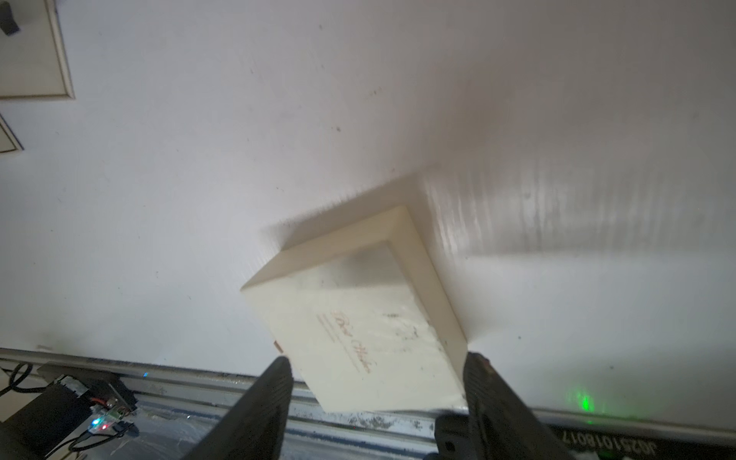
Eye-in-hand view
Of the spot at pixel (421, 44) and the spot at pixel (109, 343), the one sitting further away is the spot at pixel (109, 343).
The cream jewelry box located at (349, 303) has a depth from the camera of 11.9 cm.
The distance from the camera to the spot at pixel (372, 286) is 11.1 cm.
Looking at the spot at pixel (294, 314) and the spot at pixel (102, 180), what sits nearer the lens is the spot at pixel (294, 314).
Along the camera's viewing axis, the spot at pixel (153, 32) is 12.9 cm out.
In this image, the depth of the spot at pixel (597, 433) is roughly 15.1 cm.
The segment joining the spot at pixel (421, 44) and the cream jewelry box located at (349, 303) has a length of 10.4 cm.
